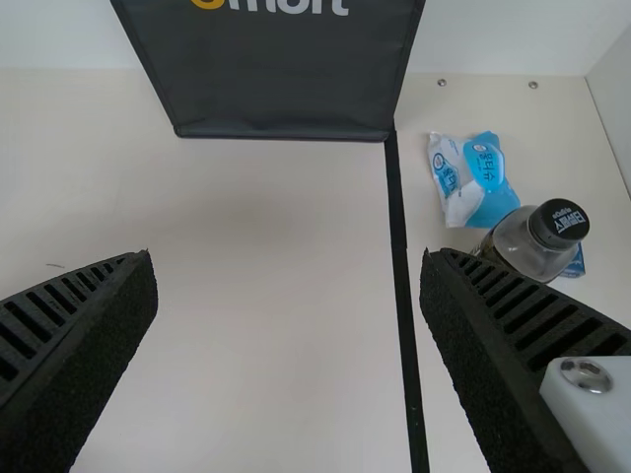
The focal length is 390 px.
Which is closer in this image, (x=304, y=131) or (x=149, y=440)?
(x=149, y=440)

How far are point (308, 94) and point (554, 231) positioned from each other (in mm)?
304

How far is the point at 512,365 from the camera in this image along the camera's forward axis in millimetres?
70

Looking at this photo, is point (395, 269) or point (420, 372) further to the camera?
point (395, 269)

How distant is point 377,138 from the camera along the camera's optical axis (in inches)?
20.84

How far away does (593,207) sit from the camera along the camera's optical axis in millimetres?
500

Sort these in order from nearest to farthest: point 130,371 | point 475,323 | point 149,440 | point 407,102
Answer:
point 475,323
point 149,440
point 130,371
point 407,102

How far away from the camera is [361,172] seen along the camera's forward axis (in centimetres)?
51.4

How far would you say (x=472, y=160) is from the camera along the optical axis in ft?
1.467

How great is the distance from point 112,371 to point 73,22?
1.976ft

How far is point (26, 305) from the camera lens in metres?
0.081

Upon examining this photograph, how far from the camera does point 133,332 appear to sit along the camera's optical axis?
99 mm

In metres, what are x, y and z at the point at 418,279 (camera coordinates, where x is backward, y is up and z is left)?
(-0.455, -0.051, -0.120)

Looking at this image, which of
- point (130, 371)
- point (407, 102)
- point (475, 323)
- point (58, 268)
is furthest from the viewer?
point (407, 102)

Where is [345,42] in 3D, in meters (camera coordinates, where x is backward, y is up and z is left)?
(-0.396, 0.199, -0.030)

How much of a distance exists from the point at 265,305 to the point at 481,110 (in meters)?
0.416

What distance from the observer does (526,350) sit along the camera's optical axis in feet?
0.241

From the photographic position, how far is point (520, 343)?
0.250 feet

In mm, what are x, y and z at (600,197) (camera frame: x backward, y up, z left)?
(-506, 51, -376)

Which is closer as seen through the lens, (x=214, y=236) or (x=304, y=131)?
(x=214, y=236)

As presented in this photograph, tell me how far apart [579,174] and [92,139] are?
667 millimetres

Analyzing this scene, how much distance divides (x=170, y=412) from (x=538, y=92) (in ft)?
2.147

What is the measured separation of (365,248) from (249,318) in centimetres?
15.8
